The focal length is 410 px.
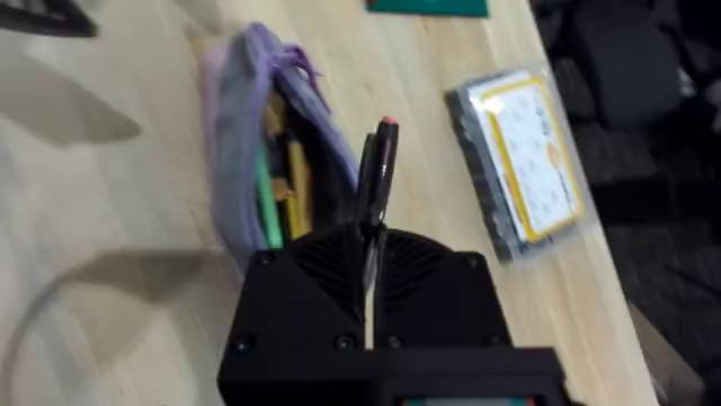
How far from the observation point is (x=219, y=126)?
1.008 ft

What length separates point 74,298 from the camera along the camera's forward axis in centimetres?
28.3

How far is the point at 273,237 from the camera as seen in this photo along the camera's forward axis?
12.13 inches

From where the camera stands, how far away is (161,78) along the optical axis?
320mm

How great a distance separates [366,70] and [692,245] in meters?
2.374

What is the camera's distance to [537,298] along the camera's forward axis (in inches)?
18.41

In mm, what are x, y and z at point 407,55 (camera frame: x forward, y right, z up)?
(424, 43, 145)

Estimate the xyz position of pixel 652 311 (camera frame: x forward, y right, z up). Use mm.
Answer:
(1874, 1308, -524)

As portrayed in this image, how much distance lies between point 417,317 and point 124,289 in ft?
0.819

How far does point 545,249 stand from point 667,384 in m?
1.721

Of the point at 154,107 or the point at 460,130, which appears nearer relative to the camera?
the point at 154,107

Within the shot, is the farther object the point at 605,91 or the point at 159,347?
the point at 605,91

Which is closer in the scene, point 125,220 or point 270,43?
point 270,43

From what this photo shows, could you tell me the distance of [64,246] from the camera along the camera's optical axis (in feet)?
0.931

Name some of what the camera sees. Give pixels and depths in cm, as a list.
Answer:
- slim black pen [377, 169]: 18.1 cm
- open bag [243, 147]: 25.2 cm

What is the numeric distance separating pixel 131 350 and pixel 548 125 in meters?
0.440

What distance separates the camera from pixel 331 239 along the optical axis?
17.2cm

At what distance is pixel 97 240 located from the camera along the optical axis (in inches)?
11.51
